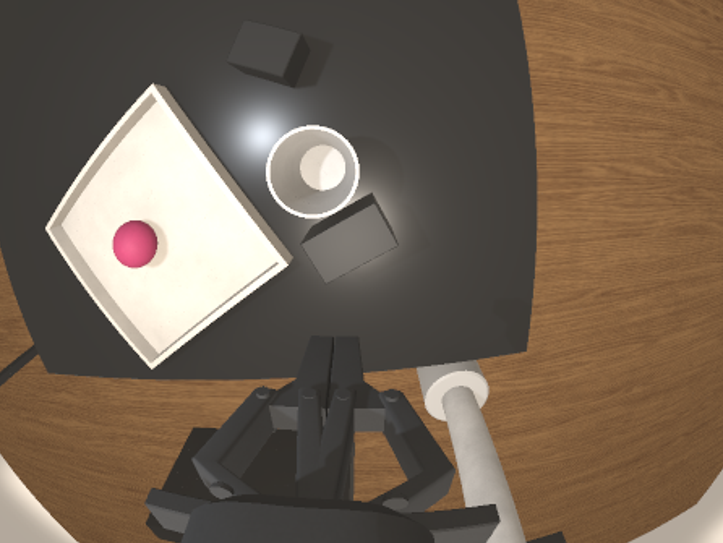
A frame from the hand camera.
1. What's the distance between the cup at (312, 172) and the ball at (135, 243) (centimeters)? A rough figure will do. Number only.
21
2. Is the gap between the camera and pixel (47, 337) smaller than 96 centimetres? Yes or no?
Yes
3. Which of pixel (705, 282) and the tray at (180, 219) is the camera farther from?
pixel (705, 282)
